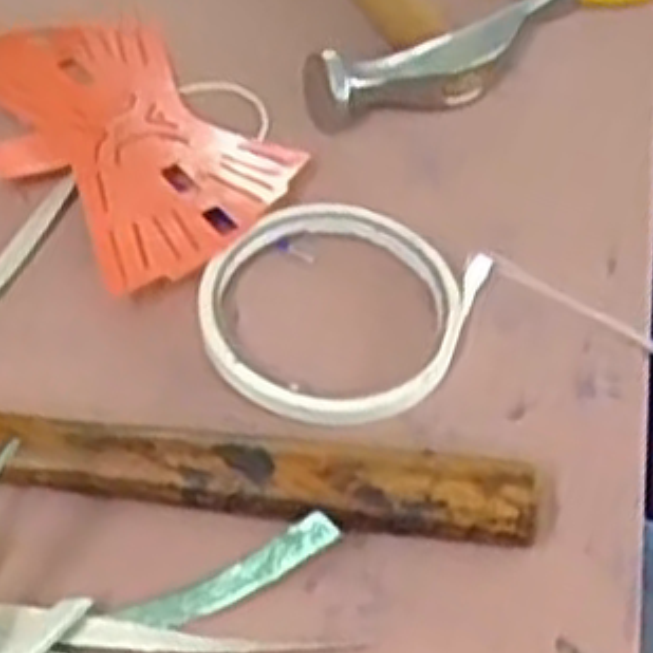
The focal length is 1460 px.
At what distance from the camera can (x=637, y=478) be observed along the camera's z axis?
46.8cm

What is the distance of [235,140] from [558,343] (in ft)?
0.459

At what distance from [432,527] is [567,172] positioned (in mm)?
193

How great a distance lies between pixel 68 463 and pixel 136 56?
8.14 inches

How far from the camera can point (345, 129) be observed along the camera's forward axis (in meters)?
0.559

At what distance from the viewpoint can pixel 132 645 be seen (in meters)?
0.407

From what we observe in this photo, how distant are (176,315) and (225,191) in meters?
0.058

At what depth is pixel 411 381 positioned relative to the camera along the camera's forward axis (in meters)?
0.473

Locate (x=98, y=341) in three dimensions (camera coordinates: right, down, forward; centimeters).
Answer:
(-7.5, 0.5, 48.2)

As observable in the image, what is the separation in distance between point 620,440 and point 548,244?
0.087 m

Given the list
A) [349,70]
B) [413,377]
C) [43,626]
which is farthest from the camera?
[349,70]

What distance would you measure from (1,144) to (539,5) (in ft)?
0.788

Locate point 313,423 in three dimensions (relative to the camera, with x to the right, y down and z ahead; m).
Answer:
(-0.004, 0.031, 0.466)

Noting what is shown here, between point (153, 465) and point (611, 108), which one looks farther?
point (611, 108)

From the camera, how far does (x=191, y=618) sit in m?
0.417

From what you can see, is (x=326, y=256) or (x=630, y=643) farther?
(x=326, y=256)

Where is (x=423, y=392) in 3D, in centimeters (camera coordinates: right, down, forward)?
(3.2, 2.1, 47.5)

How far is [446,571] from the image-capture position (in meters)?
0.433

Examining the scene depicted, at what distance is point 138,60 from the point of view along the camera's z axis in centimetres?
57.5

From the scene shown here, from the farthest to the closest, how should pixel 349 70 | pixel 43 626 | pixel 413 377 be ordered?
pixel 349 70, pixel 413 377, pixel 43 626

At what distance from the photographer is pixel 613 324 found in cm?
50.6

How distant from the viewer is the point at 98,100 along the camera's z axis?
0.554 meters

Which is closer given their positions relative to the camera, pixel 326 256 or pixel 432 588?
pixel 432 588
